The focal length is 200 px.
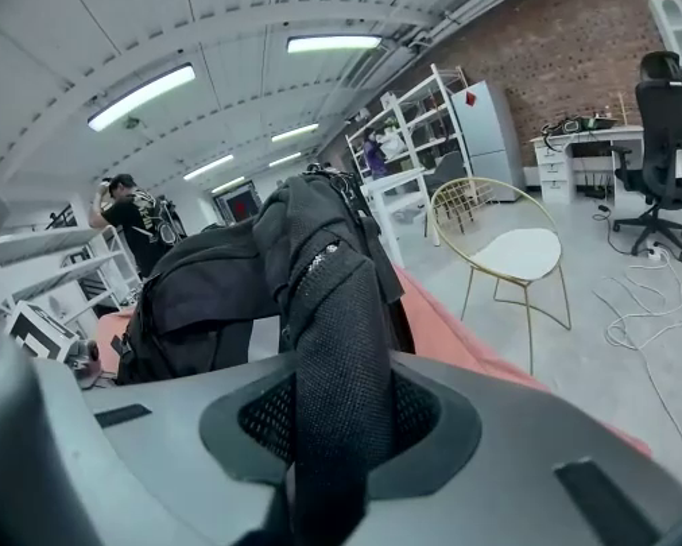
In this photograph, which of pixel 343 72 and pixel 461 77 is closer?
pixel 461 77

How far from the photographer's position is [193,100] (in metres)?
1.927

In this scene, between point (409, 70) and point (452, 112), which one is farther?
point (409, 70)

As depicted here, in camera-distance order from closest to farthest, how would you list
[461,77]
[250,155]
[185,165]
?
[461,77] < [185,165] < [250,155]

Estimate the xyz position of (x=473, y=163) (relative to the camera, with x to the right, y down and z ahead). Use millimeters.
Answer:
(1771, -1419, 2175)

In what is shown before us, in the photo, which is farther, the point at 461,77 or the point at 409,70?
the point at 409,70

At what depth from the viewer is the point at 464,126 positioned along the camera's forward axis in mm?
1964

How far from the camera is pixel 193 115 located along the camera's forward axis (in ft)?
7.422

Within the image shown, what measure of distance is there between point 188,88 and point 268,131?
9.785 ft

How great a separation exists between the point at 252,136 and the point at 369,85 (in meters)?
3.054

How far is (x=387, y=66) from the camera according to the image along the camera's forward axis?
2479 mm

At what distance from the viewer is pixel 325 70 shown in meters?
2.547

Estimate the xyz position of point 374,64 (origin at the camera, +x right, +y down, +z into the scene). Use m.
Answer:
(0.545, -3.484, 2.381)

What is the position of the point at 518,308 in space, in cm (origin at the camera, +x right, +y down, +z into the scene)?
(99.2, 22.0, 92.9)

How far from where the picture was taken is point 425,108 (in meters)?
2.739

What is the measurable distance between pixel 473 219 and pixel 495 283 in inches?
52.89

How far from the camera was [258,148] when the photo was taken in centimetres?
462.9

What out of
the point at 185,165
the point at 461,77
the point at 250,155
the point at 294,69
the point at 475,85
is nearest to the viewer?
the point at 475,85

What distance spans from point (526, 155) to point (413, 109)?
215.6 cm

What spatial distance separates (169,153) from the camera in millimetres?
2904

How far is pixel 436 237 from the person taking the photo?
6.384ft

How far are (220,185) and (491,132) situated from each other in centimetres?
582.7

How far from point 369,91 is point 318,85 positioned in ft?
4.362
